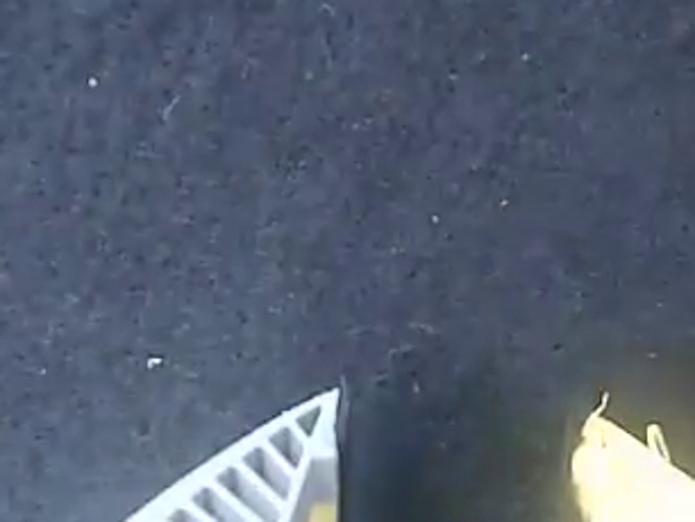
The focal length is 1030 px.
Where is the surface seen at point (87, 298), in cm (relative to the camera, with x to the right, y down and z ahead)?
(-3.5, 0.5, 14.3)

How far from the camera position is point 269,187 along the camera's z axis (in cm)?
14.2

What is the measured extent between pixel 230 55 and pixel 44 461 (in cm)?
6.0

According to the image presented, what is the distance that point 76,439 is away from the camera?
0.467 ft

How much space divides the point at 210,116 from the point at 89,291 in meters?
0.029

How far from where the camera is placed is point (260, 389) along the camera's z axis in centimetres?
14.0

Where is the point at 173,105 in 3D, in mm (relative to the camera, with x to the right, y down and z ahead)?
(-24, -21, 144)

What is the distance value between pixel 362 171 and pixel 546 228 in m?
0.026

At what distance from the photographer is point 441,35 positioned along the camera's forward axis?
141 mm

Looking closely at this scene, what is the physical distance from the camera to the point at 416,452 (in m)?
0.137

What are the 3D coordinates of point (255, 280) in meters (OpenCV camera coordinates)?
(-0.012, 0.003, 0.141)

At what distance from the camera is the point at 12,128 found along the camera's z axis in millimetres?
146

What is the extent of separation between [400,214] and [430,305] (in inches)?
0.51

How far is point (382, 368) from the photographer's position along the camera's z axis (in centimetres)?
13.8

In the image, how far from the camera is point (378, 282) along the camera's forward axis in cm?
13.9

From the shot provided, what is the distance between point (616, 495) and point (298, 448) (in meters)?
0.034

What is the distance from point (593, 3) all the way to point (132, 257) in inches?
2.82

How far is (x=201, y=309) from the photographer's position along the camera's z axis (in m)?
0.141
